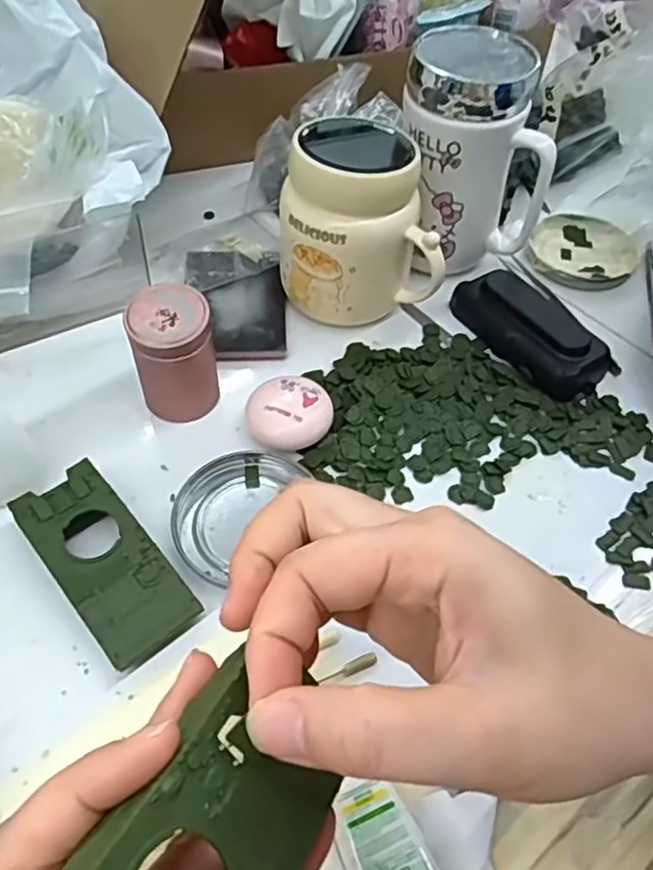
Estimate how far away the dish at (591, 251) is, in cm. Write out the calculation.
Edges: (527, 252), (642, 252)
Real span ≈ 8.6 cm
Apparent span = 642 - 527 = 115 px
Focal length ≈ 660 px
Depth = focal length × real span / apparent span = 660 × 8.6 / 115 = 49.4 cm
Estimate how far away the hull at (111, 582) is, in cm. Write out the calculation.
Edges: (29, 492), (145, 662)
Real span ≈ 10.1 cm
Apparent span = √((145 - 29)² + (662 - 492)²) = 206 px
Depth = focal length × real span / apparent span = 660 × 10.1 / 206 = 32.4 cm
